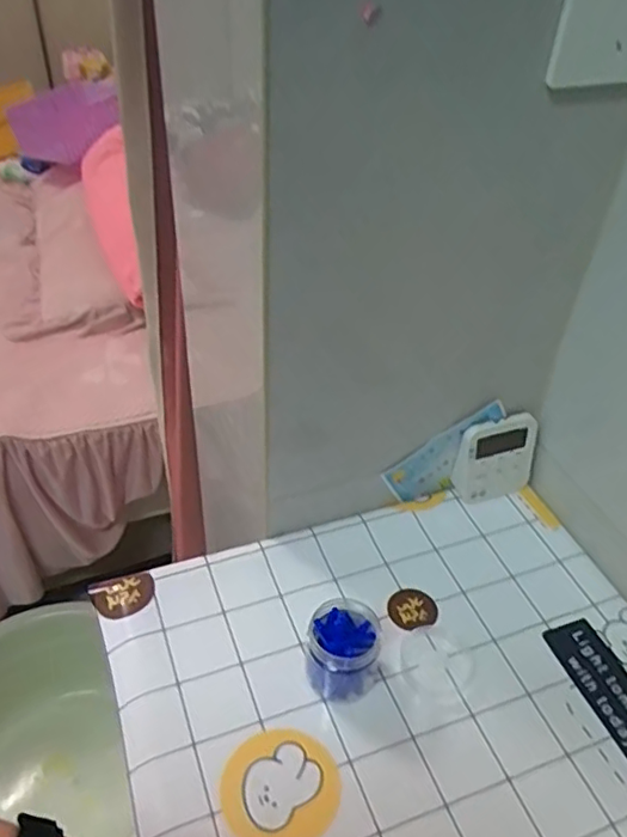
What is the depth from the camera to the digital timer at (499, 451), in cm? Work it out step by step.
Edge pixels: (508, 415), (507, 495)
Actual size across the view ≈ 7.3 cm
Size in pixels = √((508 - 507)² + (495 - 415)²) = 80 px
Focal length ≈ 690 px
Distance from the camera = focal length · actual size / size in pixels = 690 · 7.3 / 80 = 63.0 cm
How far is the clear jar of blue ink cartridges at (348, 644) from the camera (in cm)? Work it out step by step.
Edge pixels: (343, 598), (343, 701)
Actual size across the view ≈ 7.4 cm
Size in pixels = 701 - 598 = 103 px
Distance from the camera = focal length · actual size / size in pixels = 690 · 7.4 / 103 = 49.6 cm
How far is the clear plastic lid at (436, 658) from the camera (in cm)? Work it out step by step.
Edge pixels: (400, 663), (473, 663)
Actual size across the view ≈ 5.6 cm
Size in pixels = 473 - 400 = 73 px
Distance from the camera = focal length · actual size / size in pixels = 690 · 5.6 / 73 = 52.9 cm
